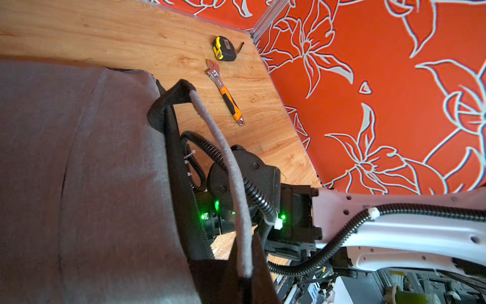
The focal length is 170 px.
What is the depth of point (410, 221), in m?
0.172
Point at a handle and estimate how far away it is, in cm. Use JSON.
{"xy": [230, 102], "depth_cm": 48.9}
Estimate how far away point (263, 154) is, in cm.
52.2
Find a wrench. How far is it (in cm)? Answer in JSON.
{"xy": [213, 72], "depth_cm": 49.3}
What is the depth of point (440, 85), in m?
0.472
